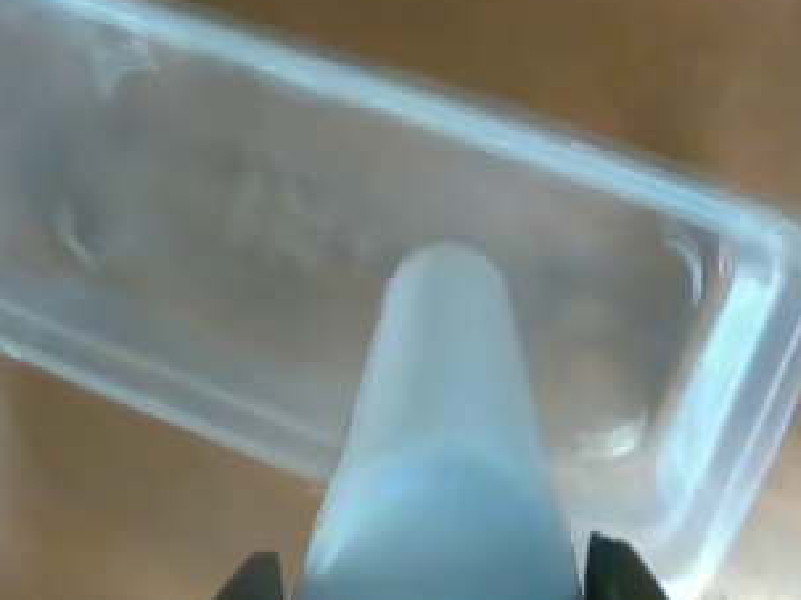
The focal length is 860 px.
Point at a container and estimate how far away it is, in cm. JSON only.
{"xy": [170, 183], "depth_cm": 39.3}
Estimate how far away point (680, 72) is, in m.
0.351
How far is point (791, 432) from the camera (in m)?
0.361
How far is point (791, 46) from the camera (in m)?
0.343
